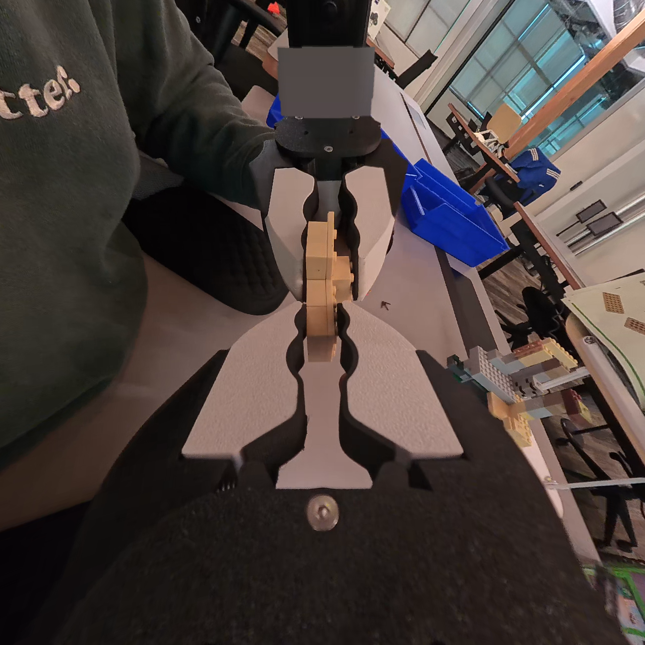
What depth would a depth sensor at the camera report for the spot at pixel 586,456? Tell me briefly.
Somewhere near 186.7 cm.
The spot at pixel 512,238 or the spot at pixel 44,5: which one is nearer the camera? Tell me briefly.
The spot at pixel 44,5, I think.
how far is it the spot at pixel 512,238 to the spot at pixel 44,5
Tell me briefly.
Estimated: 606.3 cm.
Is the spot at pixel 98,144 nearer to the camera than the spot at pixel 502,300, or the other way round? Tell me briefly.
Closer: the spot at pixel 98,144
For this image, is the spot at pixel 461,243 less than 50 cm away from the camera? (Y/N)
N
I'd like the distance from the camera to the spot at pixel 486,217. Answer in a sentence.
The camera is 83.3 cm from the spot at pixel 486,217.
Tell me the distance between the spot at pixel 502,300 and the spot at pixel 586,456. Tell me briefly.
approx 174.0 cm
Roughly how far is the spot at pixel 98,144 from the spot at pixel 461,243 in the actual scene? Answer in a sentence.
It's about 77.4 cm.
